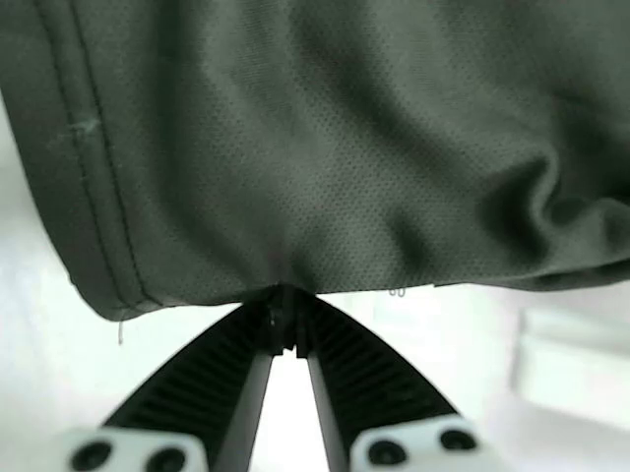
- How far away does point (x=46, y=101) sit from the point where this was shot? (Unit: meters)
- Estimated at 0.097m.
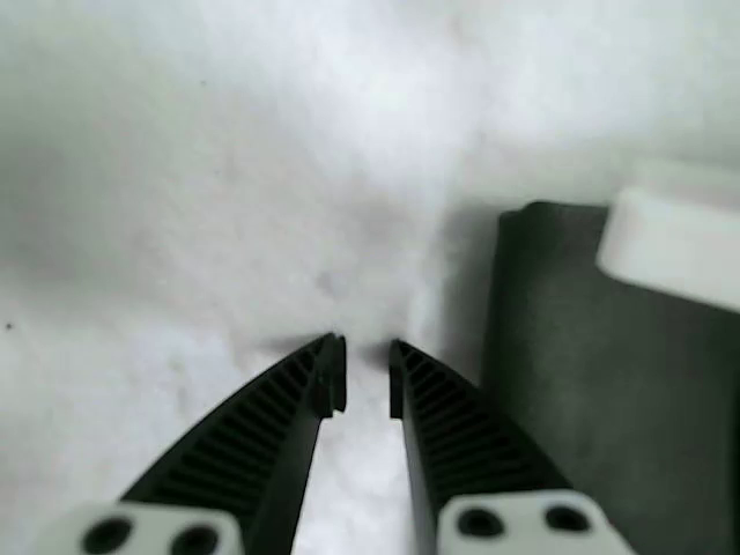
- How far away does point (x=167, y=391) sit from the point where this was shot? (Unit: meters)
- Estimated at 0.127m.
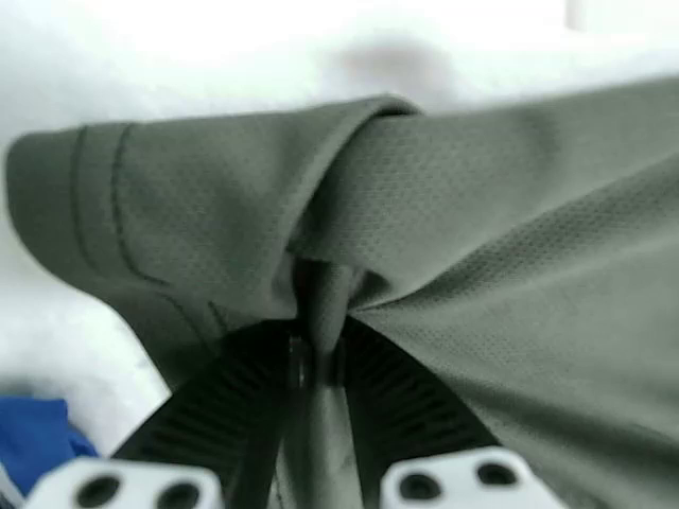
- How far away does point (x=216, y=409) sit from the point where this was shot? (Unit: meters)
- Estimated at 0.093m.
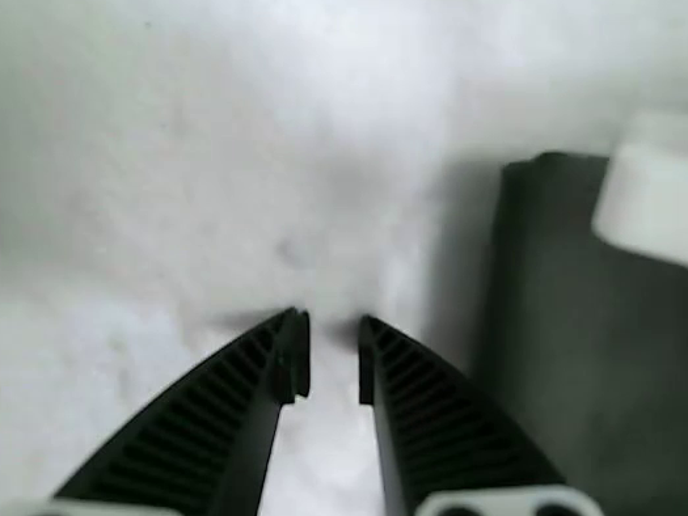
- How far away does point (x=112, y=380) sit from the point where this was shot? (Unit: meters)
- Estimated at 0.125m.
